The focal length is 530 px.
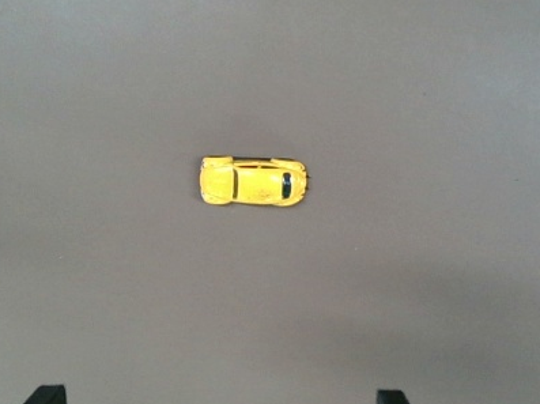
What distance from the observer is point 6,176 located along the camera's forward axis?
1.814 ft

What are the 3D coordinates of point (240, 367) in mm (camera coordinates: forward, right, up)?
(587, -34, -186)

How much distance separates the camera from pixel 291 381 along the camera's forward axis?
58.8cm

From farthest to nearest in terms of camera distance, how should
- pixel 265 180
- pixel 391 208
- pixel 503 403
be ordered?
1. pixel 503 403
2. pixel 391 208
3. pixel 265 180

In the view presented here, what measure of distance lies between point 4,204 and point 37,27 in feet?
0.619

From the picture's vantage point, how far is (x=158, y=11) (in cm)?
51.7

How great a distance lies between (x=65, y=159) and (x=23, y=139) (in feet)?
0.159

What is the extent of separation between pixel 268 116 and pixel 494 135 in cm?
22.7

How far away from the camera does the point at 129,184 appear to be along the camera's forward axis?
551mm

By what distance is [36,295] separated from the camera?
22.74 inches

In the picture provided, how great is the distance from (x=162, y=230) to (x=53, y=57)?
0.207 m

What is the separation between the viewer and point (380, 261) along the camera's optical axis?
55.9 cm

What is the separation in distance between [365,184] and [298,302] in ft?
0.479

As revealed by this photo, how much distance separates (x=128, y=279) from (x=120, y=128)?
16.3 centimetres

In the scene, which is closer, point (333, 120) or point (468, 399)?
point (333, 120)

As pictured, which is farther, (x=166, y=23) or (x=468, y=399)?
(x=468, y=399)

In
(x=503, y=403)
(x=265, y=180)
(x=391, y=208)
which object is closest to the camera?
(x=265, y=180)

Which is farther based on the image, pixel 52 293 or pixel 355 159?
pixel 52 293

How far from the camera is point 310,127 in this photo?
0.535m

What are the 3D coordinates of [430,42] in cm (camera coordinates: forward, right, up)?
(51.6, 15.6, 15.5)

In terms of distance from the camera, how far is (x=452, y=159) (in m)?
0.536

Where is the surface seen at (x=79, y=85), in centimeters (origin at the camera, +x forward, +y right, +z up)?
(53.3, -19.4, 11.9)

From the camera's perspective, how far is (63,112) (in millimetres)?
538
